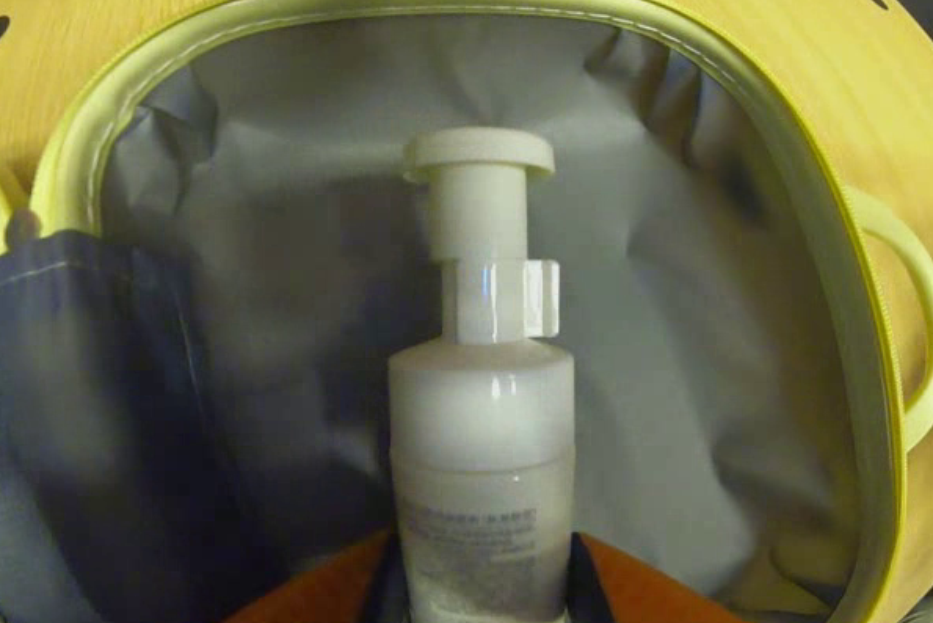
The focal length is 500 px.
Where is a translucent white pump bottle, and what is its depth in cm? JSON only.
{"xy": [480, 385], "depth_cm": 8.9}
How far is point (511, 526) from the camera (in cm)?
9.3
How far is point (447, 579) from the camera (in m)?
0.10
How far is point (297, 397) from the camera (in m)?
0.14
